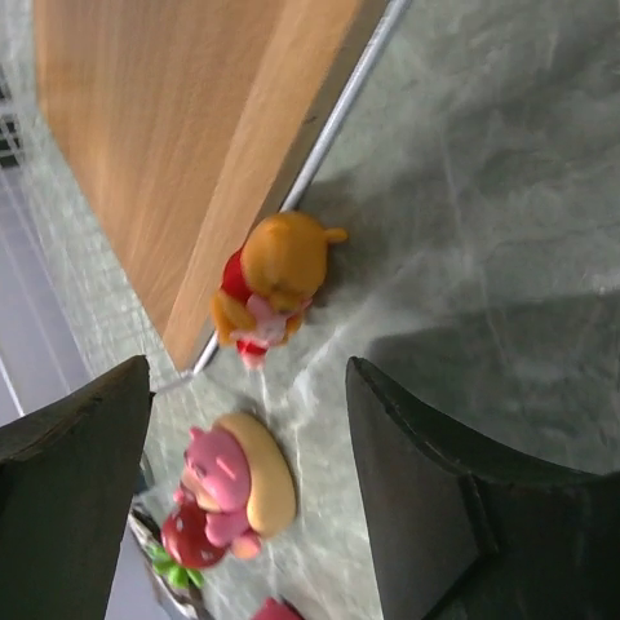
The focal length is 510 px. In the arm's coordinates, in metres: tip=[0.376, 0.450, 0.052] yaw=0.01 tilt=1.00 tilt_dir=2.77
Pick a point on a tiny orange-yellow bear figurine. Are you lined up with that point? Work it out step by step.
Tiny orange-yellow bear figurine: at (277, 278)
Spot straight below the gripper: (328, 335)
Offset right in the picture ≈ 0.001 m
Offset up in the picture ≈ 0.028 m
Picture right, in the arm's axes = (cos(yaw), sin(yaw)) = (cos(0.01), sin(0.01)) = (1.000, 0.010)
Picture up, in the arm's axes = (-sin(yaw), cos(yaw)) = (-0.010, 1.000)
Move = offset right × picture right + offset up × picture up = 0.001 × (1.000, 0.010) + 0.028 × (-0.010, 1.000) = (0.001, 0.028) m
Goal = tip + move = (0.376, 0.450) + (0.001, 0.028) = (0.377, 0.478) m
Distance to move = √(0.001² + 0.028²) = 0.028 m
Lined up (within 0.02 m)? 0.028 ≥ 0.02, so no
